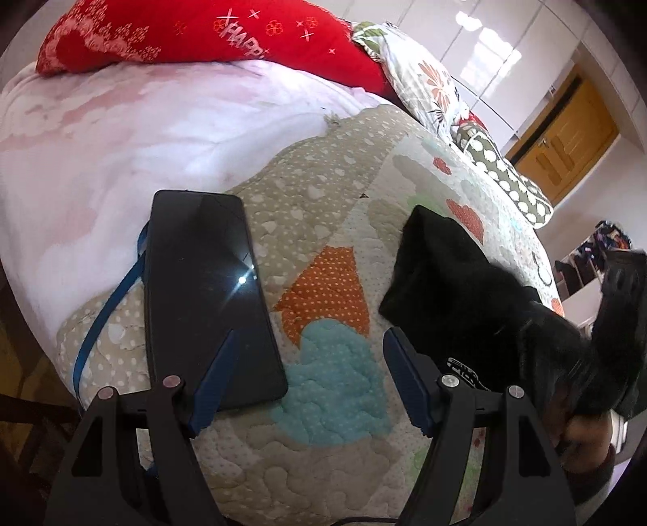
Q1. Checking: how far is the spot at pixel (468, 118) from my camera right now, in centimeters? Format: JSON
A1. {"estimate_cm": 70.9}

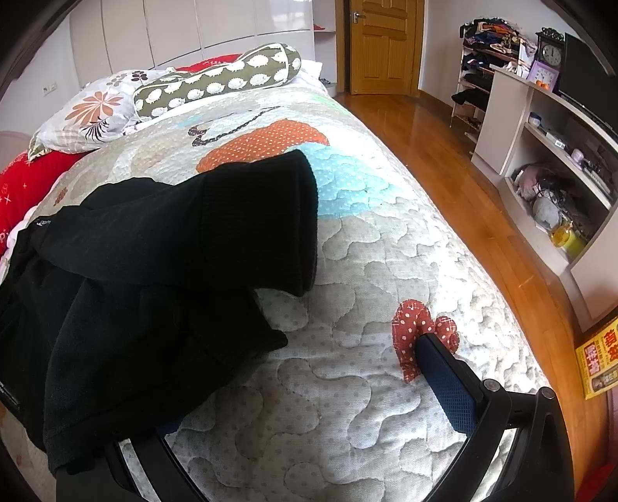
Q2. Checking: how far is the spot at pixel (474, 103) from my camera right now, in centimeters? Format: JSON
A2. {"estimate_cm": 120.8}

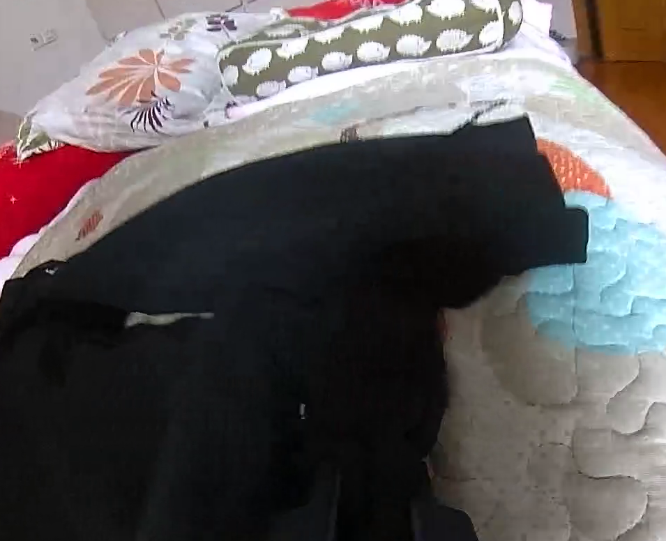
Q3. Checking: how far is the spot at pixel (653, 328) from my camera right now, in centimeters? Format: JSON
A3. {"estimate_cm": 12.2}

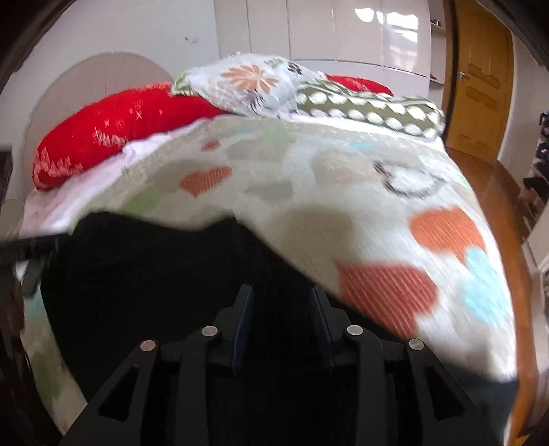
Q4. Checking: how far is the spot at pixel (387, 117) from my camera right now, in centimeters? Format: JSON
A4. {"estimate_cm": 41.6}

